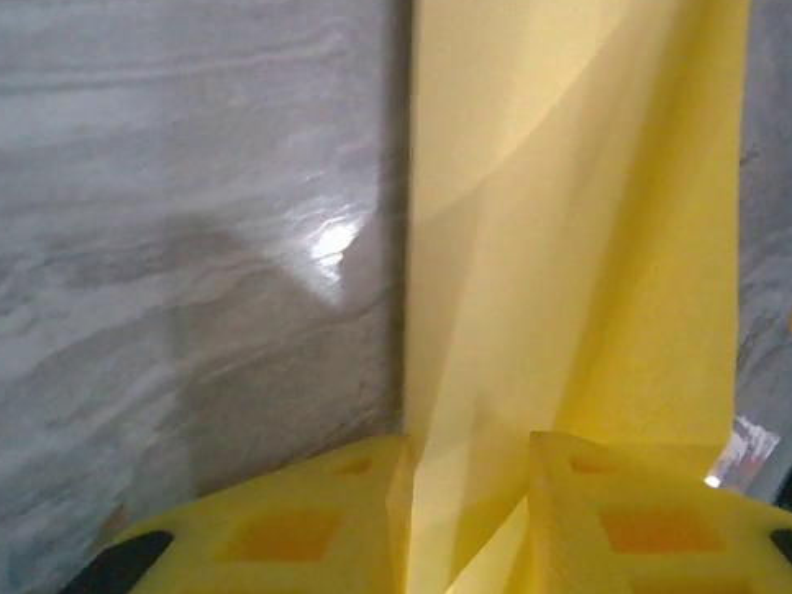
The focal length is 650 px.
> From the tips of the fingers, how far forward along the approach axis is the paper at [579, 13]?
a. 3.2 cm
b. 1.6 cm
a
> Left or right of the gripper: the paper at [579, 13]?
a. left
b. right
b
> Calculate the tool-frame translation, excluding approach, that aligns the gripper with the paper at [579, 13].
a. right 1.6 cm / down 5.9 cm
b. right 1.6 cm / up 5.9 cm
b
